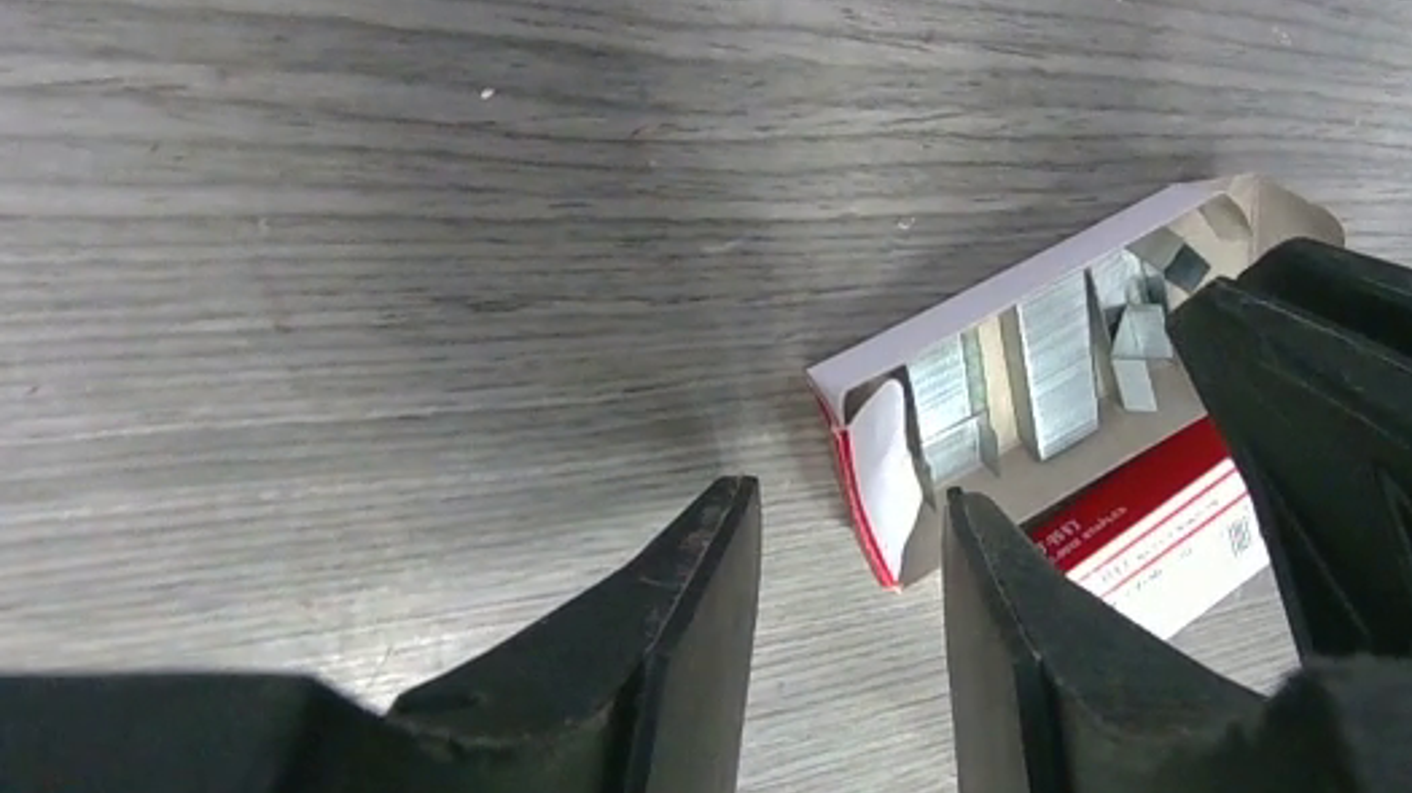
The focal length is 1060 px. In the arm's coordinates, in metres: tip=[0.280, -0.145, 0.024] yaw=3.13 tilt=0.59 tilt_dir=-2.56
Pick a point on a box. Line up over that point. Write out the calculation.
Box: pixel (1187, 235)
Spot straight below the gripper: (803, 451)
Gap right in the image ≈ 0.066 m
Gap up in the image ≈ 0.025 m
Image right, in the arm's axes = (cos(yaw), sin(yaw)) = (cos(3.13), sin(3.13)) = (-1.000, 0.012)
Image up, in the arm's axes = (-sin(yaw), cos(yaw)) = (-0.012, -1.000)
Move = gap right * image right + gap up * image up = 0.066 * (-1.000, 0.012) + 0.025 * (-0.012, -1.000) = (-0.066, -0.024) m
Target = tip + move = (0.280, -0.145) + (-0.066, -0.024) = (0.214, -0.169) m
Distance to move = sqrt((-0.066)^2 + (-0.024)^2) = 0.070 m
Lined up to begin with (within 0.02 m)? 0.070 >= 0.02, so no
